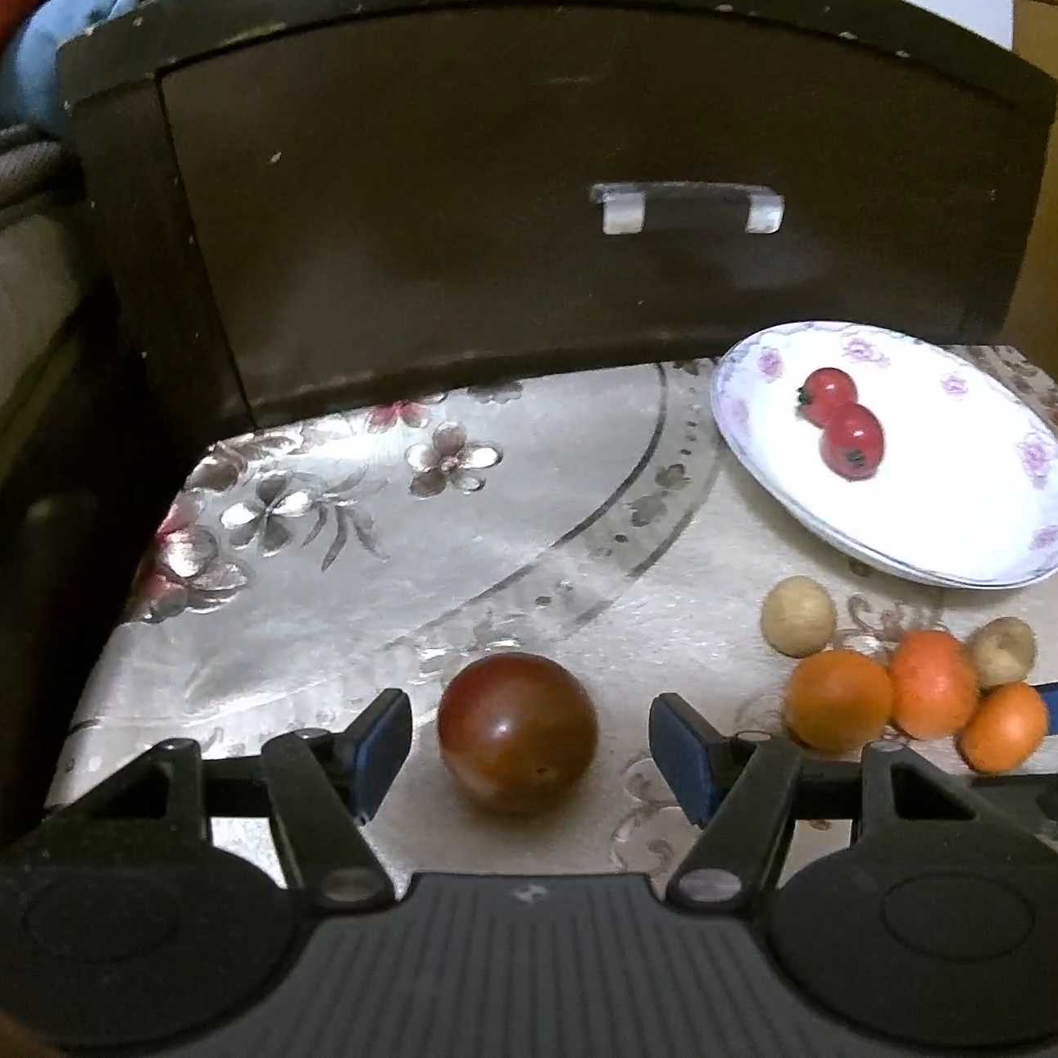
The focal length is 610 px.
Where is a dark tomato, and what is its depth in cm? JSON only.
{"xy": [516, 734], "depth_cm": 14.0}
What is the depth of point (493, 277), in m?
0.262
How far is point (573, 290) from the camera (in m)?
0.275
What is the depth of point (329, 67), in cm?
17.5
